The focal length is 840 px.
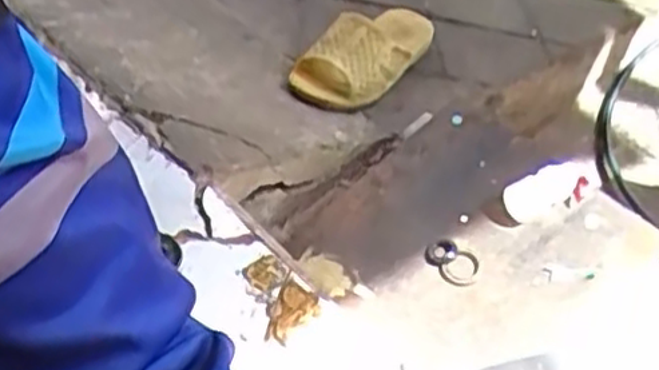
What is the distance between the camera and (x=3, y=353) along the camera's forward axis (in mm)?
243

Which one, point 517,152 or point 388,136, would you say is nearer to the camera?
point 517,152

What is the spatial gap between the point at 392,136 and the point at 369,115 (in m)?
0.046

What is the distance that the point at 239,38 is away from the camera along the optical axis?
1158 mm

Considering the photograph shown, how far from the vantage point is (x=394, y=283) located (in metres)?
0.837

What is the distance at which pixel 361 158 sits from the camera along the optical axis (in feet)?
3.335

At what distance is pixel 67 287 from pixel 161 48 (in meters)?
0.841

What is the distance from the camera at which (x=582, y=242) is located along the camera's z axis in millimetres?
863

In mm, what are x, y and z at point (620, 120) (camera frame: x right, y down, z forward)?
(497, -109, 1430)

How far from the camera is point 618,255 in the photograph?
2.777ft

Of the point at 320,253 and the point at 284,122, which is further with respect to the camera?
the point at 284,122

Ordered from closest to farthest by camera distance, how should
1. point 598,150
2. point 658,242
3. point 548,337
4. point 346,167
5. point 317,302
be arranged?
point 317,302 → point 548,337 → point 658,242 → point 346,167 → point 598,150

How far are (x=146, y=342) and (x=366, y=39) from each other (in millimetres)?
842

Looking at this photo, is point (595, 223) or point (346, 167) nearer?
point (595, 223)

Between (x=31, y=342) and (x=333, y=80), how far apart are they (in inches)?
33.07

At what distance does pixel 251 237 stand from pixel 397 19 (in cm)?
57.9

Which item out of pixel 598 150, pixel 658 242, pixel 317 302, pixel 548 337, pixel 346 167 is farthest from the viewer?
pixel 598 150

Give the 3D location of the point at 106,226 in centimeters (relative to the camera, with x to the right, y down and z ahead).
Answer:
(-7.2, 1.3, 27.2)

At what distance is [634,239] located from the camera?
0.865 m

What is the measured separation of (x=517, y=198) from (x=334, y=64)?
315 mm

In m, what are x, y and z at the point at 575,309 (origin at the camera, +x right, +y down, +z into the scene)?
(0.237, 0.120, 0.807)

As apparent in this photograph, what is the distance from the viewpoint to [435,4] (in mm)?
1357

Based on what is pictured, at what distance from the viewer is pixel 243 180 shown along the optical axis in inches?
33.97
